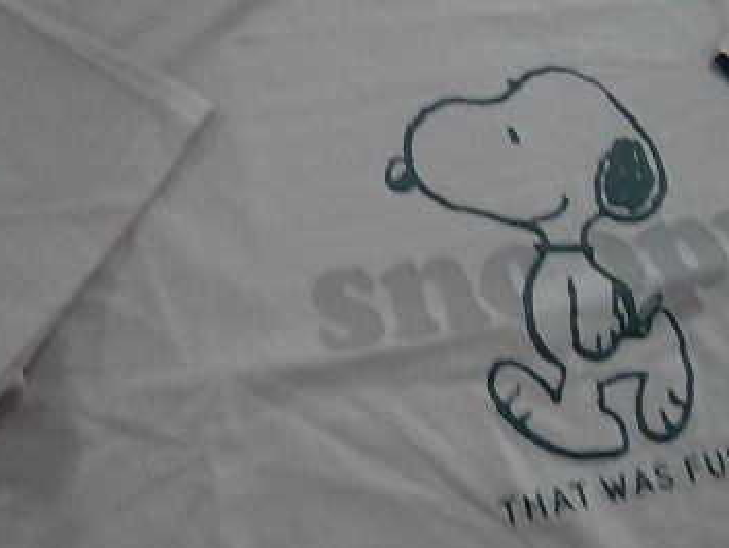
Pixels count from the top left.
Q: How far back from the lens is the spot at pixel [295, 538] (millimeters)? Answer in a sentence.
A: The distance between the lens and the spot at pixel [295, 538] is 329 mm.
Q: In this image, is the spot at pixel [223, 415] over 240 mm away from the camera? Answer yes or no.
A: Yes.
Q: How far away from the viewer does the spot at pixel [390, 487] sit (millimeters)? Answer in a sentence.
A: In camera coordinates, the spot at pixel [390, 487] has a depth of 342 mm.
Q: Say the depth of the spot at pixel [233, 384]. Answer in millimeters. Answer in a sentence.
A: The spot at pixel [233, 384] lies at roughly 345 mm from the camera.
Q: Let me check the distance from the spot at pixel [390, 487] to the spot at pixel [682, 213]. Answer in millimeters. Answer in a sentence.
A: The distance separating the spot at pixel [390, 487] and the spot at pixel [682, 213] is roughly 174 mm.
